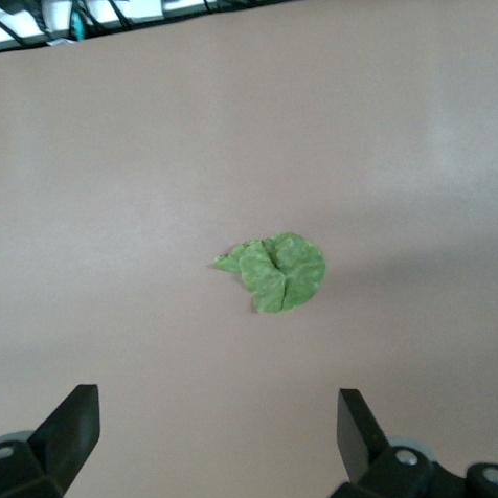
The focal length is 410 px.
> the depth at the lettuce @ (276, 269)? No need to be exact.
Somewhere near 51 cm.
> Before grasping the lettuce @ (276, 269), should you move the gripper right?
yep
> Check the wrist cam and decide if the hand goes up or down to aim at the lettuce @ (276, 269).
Head up to aim at the lettuce @ (276, 269).
